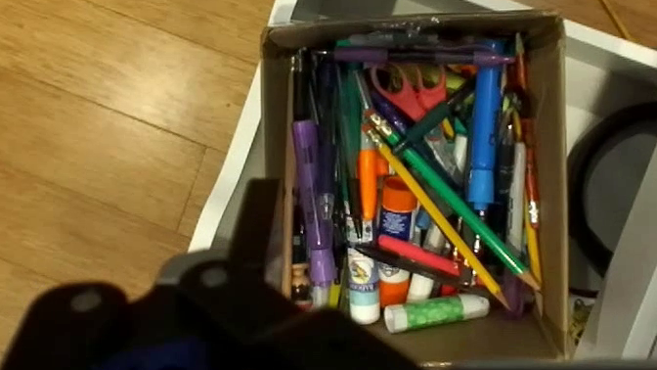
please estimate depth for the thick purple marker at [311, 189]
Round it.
Approximately 50 centimeters.

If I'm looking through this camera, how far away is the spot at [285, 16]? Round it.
Approximately 54 centimeters.

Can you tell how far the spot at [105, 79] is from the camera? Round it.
Approximately 105 centimeters.

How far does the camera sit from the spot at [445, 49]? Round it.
Approximately 49 centimeters.

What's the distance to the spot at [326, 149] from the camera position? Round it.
Approximately 50 centimeters.

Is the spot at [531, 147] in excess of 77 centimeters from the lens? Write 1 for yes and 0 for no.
0

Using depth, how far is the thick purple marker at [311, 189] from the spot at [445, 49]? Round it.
Approximately 13 centimeters.

